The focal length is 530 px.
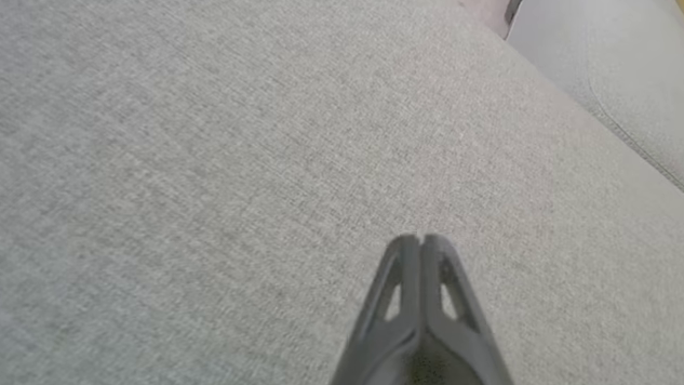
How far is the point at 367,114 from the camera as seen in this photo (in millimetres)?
221

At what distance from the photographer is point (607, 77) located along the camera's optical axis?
25.47 inches

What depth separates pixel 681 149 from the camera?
1.959 ft

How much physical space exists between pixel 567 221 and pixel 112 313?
0.664ft

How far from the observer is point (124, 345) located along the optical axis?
128 millimetres

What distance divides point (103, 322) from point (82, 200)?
0.109 ft

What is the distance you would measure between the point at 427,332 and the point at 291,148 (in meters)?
0.120

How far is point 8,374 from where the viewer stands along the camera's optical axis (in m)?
0.116

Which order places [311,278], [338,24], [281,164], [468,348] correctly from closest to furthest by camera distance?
[468,348] < [311,278] < [281,164] < [338,24]

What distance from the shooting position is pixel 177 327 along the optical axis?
0.136m

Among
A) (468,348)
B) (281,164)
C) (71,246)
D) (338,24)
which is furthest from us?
(338,24)

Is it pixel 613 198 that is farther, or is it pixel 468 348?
pixel 613 198

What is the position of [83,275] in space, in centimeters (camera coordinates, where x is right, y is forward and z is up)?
(-6.1, 13.3, -2.0)

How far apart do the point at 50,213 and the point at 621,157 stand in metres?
0.350

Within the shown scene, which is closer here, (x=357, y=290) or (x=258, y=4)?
(x=357, y=290)

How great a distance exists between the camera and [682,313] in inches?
9.82

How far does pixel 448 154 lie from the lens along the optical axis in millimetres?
232

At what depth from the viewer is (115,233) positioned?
14.2cm

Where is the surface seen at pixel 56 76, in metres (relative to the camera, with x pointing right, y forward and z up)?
(-0.080, 0.162, 0.033)

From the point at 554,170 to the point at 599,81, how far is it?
432 mm

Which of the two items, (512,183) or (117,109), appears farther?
(512,183)

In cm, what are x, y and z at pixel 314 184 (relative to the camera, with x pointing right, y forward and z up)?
(-0.9, 18.3, 0.3)

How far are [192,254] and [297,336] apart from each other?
3.6 cm
